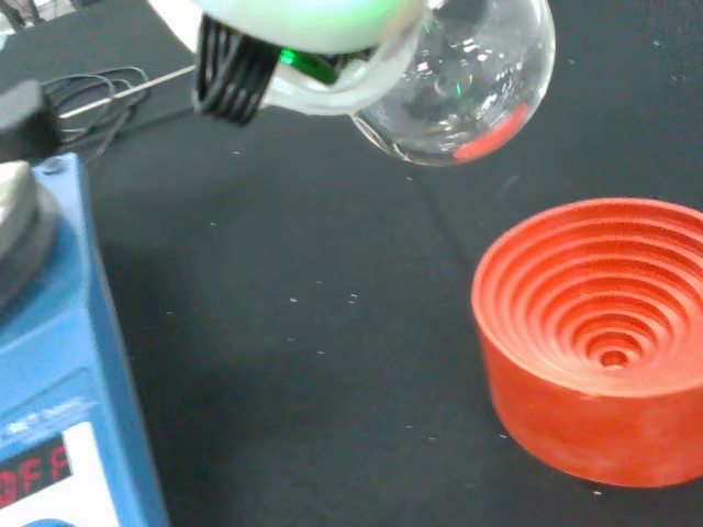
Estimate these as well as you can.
Query: How far does the red ribbed stand located at (599,385) sit from the point at (615,284)? In centimetres, please. Digits only.
Result: 6.7
Query: How far does the point at (656,62) sit from the point at (54,503)? In centimetres, please. Digits only.
Result: 39.5
Query: How far does the point at (322,216) sit from the point at (191,312)? In centimetres, please. Digits only.
Result: 8.9
Query: How far does the point at (363,312) sit from the point at (264,203)? In centimetres, please. Digits only.
Result: 11.7
Query: How far into the scene is the red ribbed stand located at (599,385), counting from the camera? In centimetres, please. Digits only.
Result: 20.2
